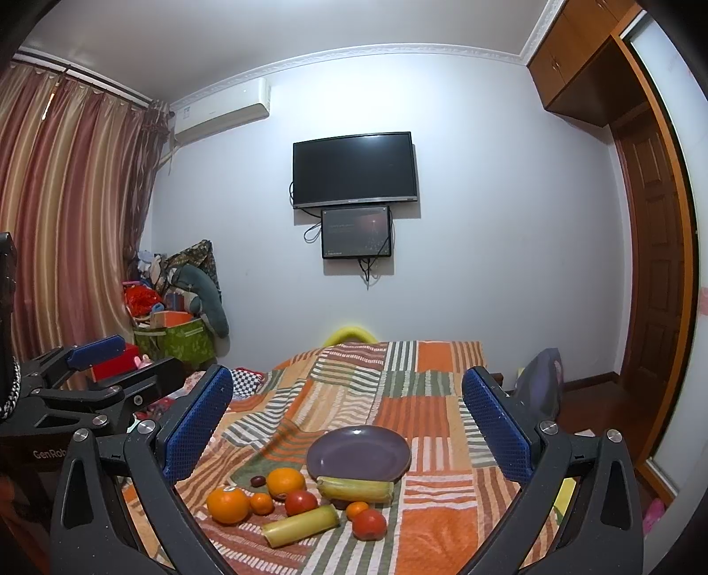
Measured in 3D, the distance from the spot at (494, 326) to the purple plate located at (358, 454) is 134 centimeters.
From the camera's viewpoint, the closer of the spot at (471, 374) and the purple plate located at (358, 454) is the spot at (471, 374).
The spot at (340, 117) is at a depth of 151 centimeters.
